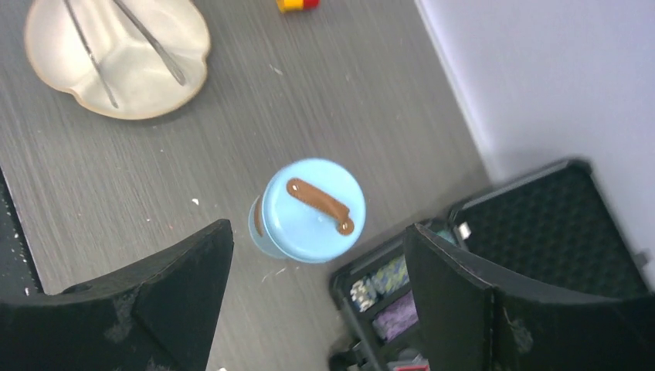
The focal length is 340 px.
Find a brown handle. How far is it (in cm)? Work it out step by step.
Location: (301, 189)
Endpoints: (290, 179), (354, 228)
Apparent size = sqrt((354 - 290)^2 + (228 - 179)^2) = 81 px
Actual size ≈ 8.2 cm
Depth = focal length * actual size / apparent size = 340 * 8.2 / 81 = 34.4 cm
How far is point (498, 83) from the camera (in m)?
0.592
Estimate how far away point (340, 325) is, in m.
0.494
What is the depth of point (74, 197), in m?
0.413
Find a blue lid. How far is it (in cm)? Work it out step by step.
Location: (301, 228)
Endpoints: (313, 158), (313, 262)
Apparent size = 262 - 158 = 104 px
Actual size ≈ 10.6 cm
Depth = focal length * actual size / apparent size = 340 * 10.6 / 104 = 34.7 cm
